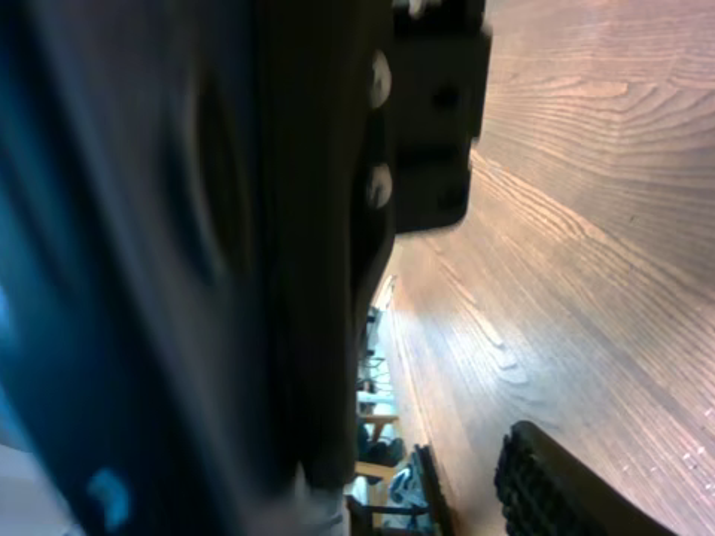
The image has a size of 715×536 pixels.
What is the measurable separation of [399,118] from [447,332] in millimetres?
591

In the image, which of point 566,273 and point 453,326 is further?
point 453,326

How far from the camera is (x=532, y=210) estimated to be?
528 mm

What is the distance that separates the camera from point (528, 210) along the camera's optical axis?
21.09 inches

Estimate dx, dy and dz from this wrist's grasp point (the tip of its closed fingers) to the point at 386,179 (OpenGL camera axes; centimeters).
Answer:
(0.0, 5.2, -0.3)

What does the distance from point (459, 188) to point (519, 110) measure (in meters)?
0.57

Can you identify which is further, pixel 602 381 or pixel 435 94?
pixel 602 381

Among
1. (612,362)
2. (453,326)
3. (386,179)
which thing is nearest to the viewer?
(386,179)

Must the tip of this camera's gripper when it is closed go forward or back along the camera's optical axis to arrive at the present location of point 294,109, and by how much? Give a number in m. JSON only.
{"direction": "back", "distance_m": 0.041}

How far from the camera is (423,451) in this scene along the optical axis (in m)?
0.64

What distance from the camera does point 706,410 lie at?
0.906ft

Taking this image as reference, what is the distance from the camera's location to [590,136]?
0.46 m

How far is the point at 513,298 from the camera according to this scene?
523mm

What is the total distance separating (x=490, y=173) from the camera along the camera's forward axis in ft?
2.17

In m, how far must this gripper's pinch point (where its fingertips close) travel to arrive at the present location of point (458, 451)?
0.52

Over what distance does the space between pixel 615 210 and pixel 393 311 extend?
58.4cm

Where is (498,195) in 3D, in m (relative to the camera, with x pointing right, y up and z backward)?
(0.185, 0.095, -0.622)

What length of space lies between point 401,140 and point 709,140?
0.32 m

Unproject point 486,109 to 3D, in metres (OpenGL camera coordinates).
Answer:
(0.198, 0.243, -0.728)

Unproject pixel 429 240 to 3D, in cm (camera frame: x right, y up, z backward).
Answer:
(12.7, 4.8, -83.6)

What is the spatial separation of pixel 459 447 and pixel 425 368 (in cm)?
17.2

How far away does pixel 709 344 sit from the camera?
0.934 ft

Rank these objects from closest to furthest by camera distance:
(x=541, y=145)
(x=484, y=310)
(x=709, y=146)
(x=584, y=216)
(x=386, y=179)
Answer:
(x=386, y=179) < (x=709, y=146) < (x=584, y=216) < (x=541, y=145) < (x=484, y=310)

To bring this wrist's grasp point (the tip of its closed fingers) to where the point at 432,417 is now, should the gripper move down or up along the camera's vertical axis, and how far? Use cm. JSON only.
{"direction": "down", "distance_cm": 17.0}

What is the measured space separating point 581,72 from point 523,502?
1.722ft

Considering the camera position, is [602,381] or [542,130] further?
[542,130]

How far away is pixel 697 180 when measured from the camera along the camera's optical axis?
0.32 m
